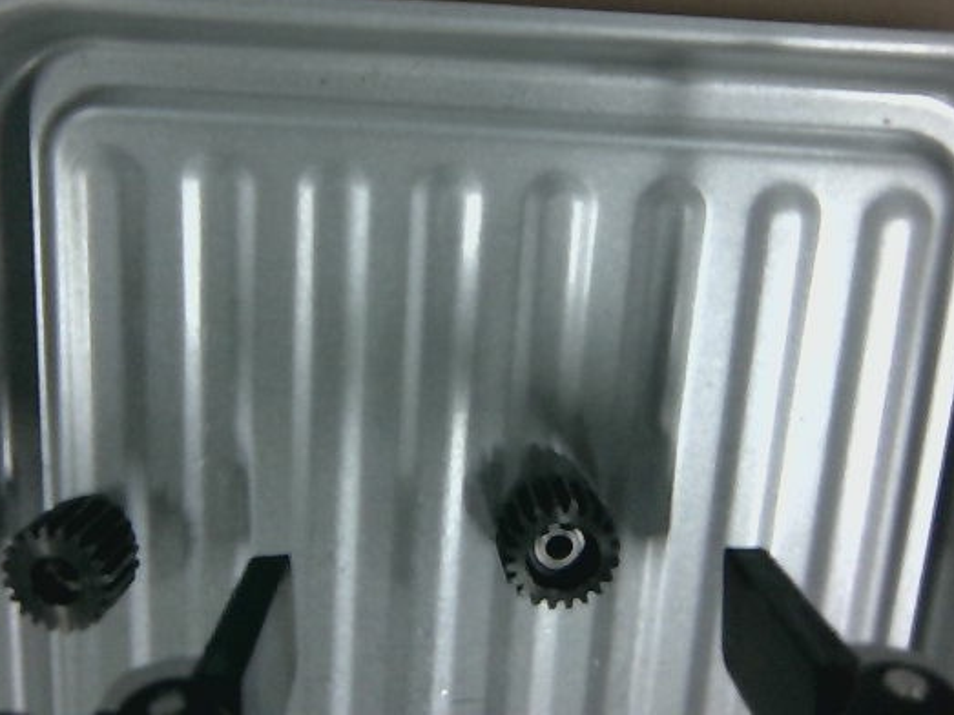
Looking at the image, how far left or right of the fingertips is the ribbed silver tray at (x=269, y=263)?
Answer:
0.043 m left
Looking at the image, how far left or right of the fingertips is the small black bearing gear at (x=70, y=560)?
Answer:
0.076 m left
